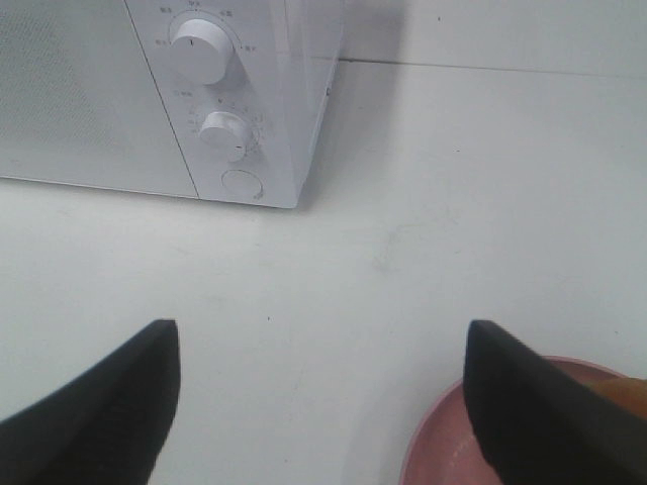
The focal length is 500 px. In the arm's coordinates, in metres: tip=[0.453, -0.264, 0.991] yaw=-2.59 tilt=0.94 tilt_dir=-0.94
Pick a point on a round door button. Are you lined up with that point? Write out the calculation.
Round door button: pixel (200, 45)
Spot straight below the gripper: (354, 480)
Error right in the picture ≈ -0.078 m
Error up in the picture ≈ 0.217 m
Picture right, in the arm's axes = (cos(yaw), sin(yaw)) = (cos(-2.59), sin(-2.59)) = (-0.852, -0.524)
Picture up, in the arm's axes = (-sin(yaw), cos(yaw)) = (0.524, -0.852)
Move = error right × picture right + error up × picture up = -0.078 × (-0.852, -0.524) + 0.217 × (0.524, -0.852) = (0.180, -0.144) m
Target = tip + move = (0.453, -0.264) + (0.180, -0.144) = (0.633, -0.408) m
Length of the move = √(0.180² + (-0.144)²) = 0.231 m
Lined up (within 0.02 m)? 0.231 ≥ 0.02, so no
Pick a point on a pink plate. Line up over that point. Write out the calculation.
Pink plate: pixel (443, 455)
Spot straight below the gripper: (354, 480)
Error right in the picture ≈ 0.059 m
Error up in the picture ≈ 0.014 m
Picture right, in the arm's axes = (cos(yaw), sin(yaw)) = (cos(-2.59), sin(-2.59)) = (-0.852, -0.524)
Picture up, in the arm's axes = (-sin(yaw), cos(yaw)) = (0.524, -0.852)
Move = error right × picture right + error up × picture up = 0.059 × (-0.852, -0.524) + 0.014 × (0.524, -0.852) = (-0.043, -0.043) m
Target = tip + move = (0.453, -0.264) + (-0.043, -0.043) = (0.410, -0.307) m
Length of the move = √((-0.043)² + (-0.043)²) = 0.061 m
Already lined up (within 0.02 m)? 0.061 ≥ 0.02, so no
